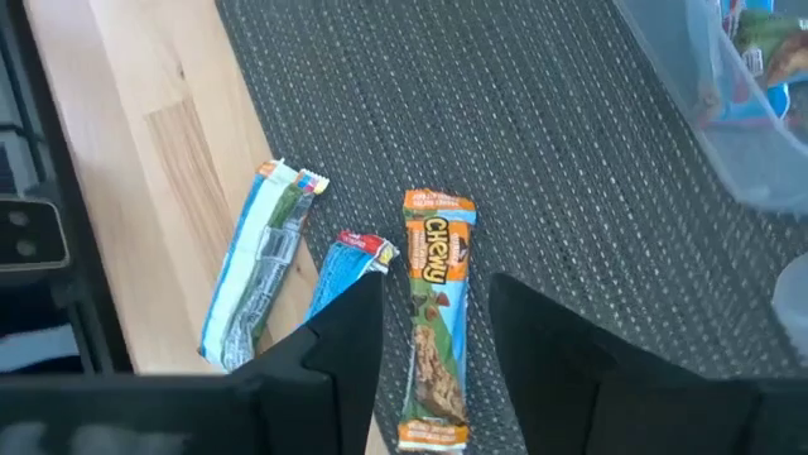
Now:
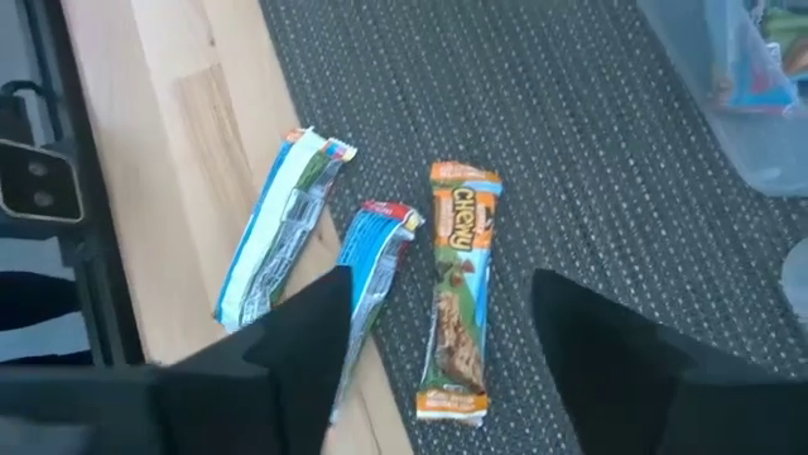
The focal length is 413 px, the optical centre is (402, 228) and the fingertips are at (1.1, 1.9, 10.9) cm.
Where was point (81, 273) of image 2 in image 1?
[73, 313]
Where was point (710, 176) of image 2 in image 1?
[697, 192]
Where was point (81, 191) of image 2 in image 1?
[65, 232]
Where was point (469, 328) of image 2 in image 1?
[446, 362]
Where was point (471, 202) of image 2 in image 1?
[444, 233]
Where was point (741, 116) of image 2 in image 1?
[728, 131]
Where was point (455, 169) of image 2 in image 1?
[427, 198]
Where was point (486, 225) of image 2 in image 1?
[460, 256]
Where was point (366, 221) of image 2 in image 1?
[340, 255]
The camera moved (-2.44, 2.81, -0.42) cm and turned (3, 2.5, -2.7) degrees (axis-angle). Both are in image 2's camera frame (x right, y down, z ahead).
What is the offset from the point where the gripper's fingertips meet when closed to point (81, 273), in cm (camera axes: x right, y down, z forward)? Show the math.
In image 1: (73, 313)
Lens distortion: small
With the camera's turn undone = (73, 313) rotated by (-3, -2.5, 2.7) degrees = (34, 323)
Parallax in y = 323 - 273 = 50 px
Pixels from centre = 323 - 228 = 95 px
Depth = (focal length · move down - pixels from centre · move ahead) / parallax = (413 · 2.81 - 95 · (-0.42)) / 50 = (1160.53 - (-39.9)) / 50 = 1200.43 / 50 = 24.0 cm
Right of the camera ≈ -18.9 cm
Down from the camera ≈ 2.7 cm
From the fingertips = (right, down, depth) - fingertips = (-18.9, 2.7, 24.0) - (1.1, 1.9, 10.9) = (-20.0, 0.8, 13.1) cm
Between the fingers? no
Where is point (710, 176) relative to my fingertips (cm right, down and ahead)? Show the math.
In image 1: (697, 192)
Lens distortion: small
With the camera's turn undone = (697, 192) rotated by (-3, -2.5, 2.7) degrees = (671, 228)
Parallax in y = 228 - 176 = 52 px
Pixels from centre = 228 - 228 = 0 px
Depth = (focal length · move down - pixels from centre · move ahead) / parallax = (413 · 2.81 - 0 · (-0.42)) / 52 = (1160.53 - 0) / 52 = 1160.53 / 52 = 22.3 cm
Right of the camera ≈ 16.9 cm
Down from the camera ≈ -2.8 cm
From the fingertips = (right, down, depth) - fingertips = (16.9, -2.8, 22.3) - (1.1, 1.9, 10.9) = (15.8, -4.7, 11.4) cm
Between the fingers? no
